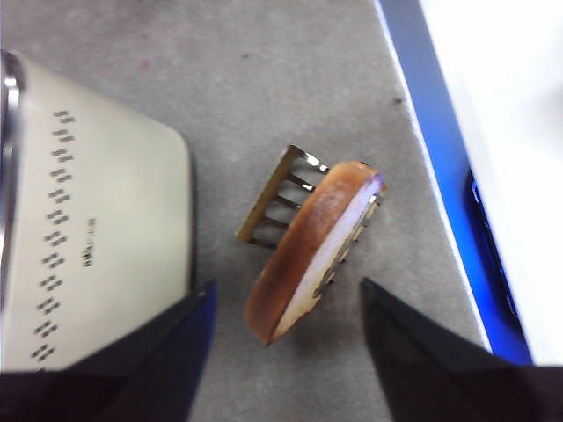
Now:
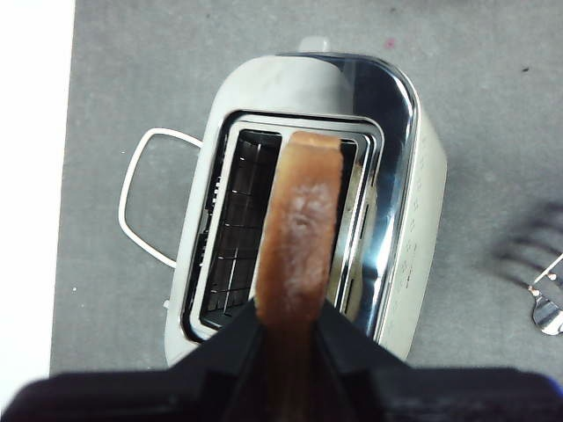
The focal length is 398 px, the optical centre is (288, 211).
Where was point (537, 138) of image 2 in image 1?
[262, 112]
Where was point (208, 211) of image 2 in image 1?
out of view
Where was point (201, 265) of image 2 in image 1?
out of view
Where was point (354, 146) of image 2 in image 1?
out of view
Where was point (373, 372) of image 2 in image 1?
on the gripper
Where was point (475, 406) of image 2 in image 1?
on the gripper
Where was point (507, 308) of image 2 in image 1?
hidden
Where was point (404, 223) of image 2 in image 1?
[22, 187]
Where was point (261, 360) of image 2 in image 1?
on the gripper
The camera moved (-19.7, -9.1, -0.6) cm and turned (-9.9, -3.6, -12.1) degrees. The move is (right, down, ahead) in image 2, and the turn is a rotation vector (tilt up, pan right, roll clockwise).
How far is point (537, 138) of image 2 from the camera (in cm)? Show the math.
Same point in image 1: (262, 112)
Lens distortion: small
With the camera's turn undone = (262, 112) rotated by (9.9, 3.6, 12.1) degrees = (316, 35)
Parallax in x = 316 - 537 = -221 px
Pixels from centre = 316 - 288 = 28 px
Depth = (focal length * move right - pixels from centre * move ahead) / parallax = (398 * (-19.7) - 28 * (-0.6)) / (-221) = (-7840.6 - (-16.8)) / (-221) = -7823.8 / (-221) = 35.4 cm
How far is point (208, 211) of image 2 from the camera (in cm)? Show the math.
Same point in image 1: out of view, so can't triangulate
Depth by eye ~ 28.9 cm
